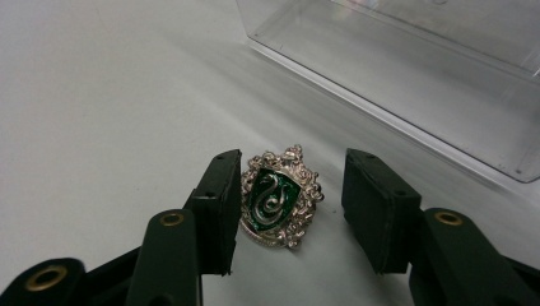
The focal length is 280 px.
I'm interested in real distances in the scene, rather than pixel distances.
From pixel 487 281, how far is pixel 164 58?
17.3 cm

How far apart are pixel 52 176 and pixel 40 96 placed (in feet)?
0.202

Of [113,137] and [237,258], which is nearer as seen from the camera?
[237,258]

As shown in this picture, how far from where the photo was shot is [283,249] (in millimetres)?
106

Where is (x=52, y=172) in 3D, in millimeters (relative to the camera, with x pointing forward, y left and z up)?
(138, 109, -10)

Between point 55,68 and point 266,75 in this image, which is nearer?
point 266,75

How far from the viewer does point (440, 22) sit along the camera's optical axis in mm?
146

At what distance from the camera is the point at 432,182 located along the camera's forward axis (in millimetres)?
109

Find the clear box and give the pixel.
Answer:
[408,77]

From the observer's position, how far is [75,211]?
126 mm

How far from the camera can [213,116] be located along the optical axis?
0.458 ft

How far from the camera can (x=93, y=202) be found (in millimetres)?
127

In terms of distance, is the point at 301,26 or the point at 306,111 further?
the point at 301,26

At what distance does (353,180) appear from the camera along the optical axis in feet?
0.279

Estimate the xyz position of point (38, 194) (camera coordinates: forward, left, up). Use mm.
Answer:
(133, 112, -20)

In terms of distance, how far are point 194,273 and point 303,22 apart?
5.98 inches

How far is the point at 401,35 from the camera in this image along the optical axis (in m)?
0.146

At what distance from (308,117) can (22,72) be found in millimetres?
188
